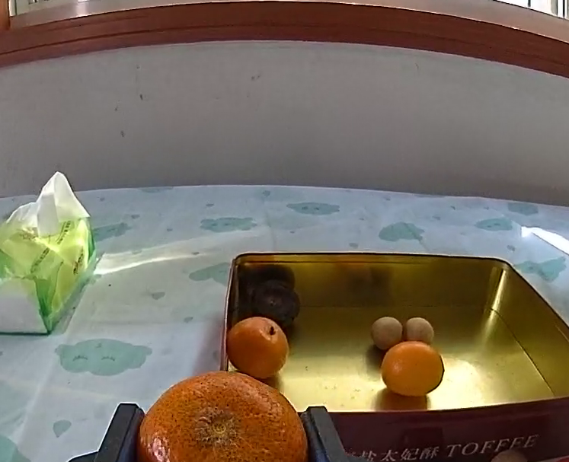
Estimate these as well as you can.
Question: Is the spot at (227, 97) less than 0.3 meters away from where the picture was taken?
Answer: no

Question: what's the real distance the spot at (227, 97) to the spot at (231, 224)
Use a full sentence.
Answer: The Euclidean distance from the spot at (227, 97) to the spot at (231, 224) measures 0.299 meters.

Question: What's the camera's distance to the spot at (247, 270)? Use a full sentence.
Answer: Looking through the camera, the spot at (247, 270) is about 0.362 meters away.

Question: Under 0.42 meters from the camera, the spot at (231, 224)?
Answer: no

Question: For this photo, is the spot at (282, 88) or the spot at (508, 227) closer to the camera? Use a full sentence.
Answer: Measured from the camera, the closer of the spot at (282, 88) and the spot at (508, 227) is the spot at (508, 227).

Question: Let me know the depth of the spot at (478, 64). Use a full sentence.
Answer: Seen from the camera, the spot at (478, 64) lies at a depth of 0.722 meters.

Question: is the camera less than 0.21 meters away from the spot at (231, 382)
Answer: yes

